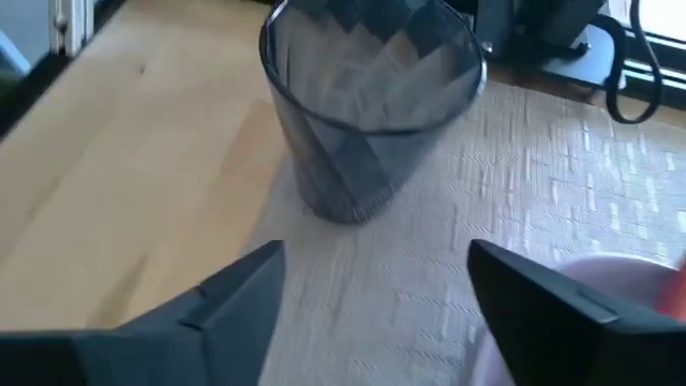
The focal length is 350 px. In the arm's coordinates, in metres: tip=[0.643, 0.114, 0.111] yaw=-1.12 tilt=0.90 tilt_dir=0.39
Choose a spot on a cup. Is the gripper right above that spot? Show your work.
Cup: pixel (623, 275)
Where the gripper would land: (347, 322)
Gap right in the picture ≈ 0.116 m
Gap up in the picture ≈ 0.008 m
Picture right, in the arm's axes = (cos(yaw), sin(yaw)) = (cos(-1.12), sin(-1.12)) = (0.436, -0.900)
Picture up, in the arm's axes = (-sin(yaw), cos(yaw)) = (0.900, 0.436)
Move = gap right · picture right + gap up · picture up = 0.116 · (0.436, -0.900) + 0.008 · (0.900, 0.436) = (0.058, -0.101) m
New position = tip + move = (0.643, 0.114) + (0.058, -0.101) = (0.701, 0.013) m
Length of the move = √(0.058² + (-0.101)²) = 0.116 m
Lined up (within 0.02 m)? 0.116 ≥ 0.02, so no
